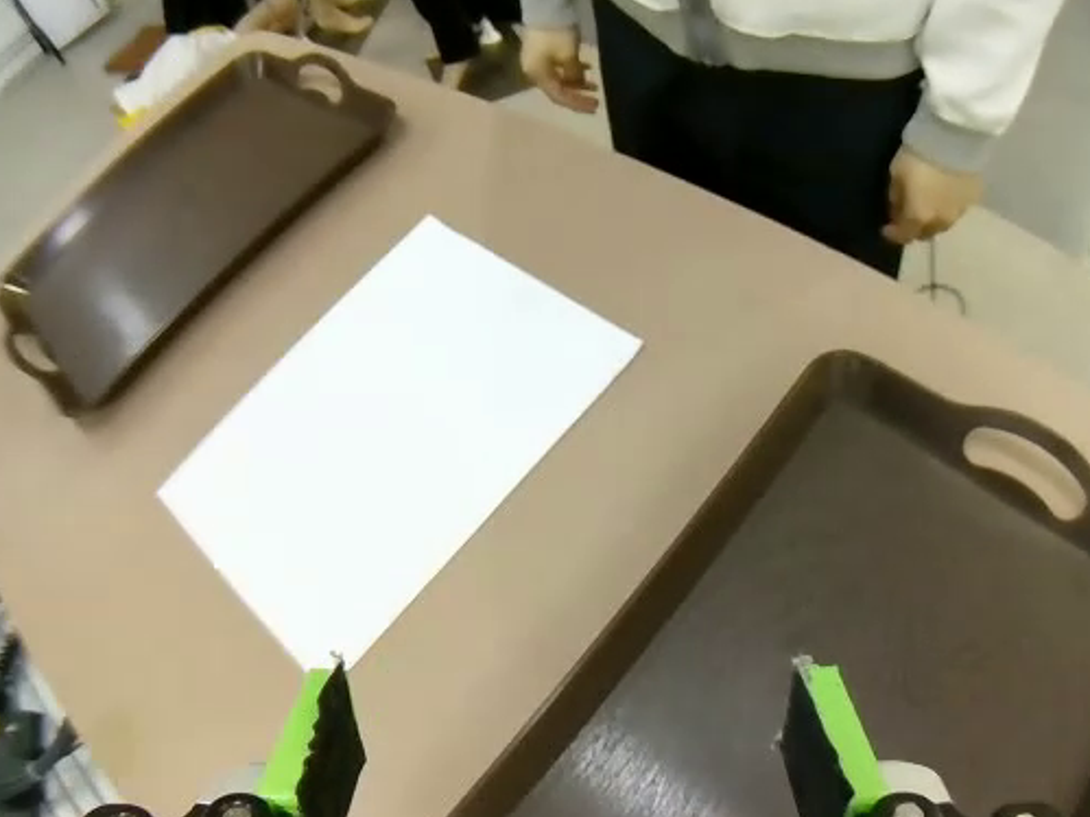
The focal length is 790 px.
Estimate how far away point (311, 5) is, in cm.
211.4
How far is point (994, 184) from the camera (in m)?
1.63
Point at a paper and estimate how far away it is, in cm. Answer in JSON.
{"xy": [348, 477], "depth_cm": 50.2}
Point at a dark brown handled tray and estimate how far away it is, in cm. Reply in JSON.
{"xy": [1012, 641], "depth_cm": 37.7}
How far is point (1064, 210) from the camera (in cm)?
156.6
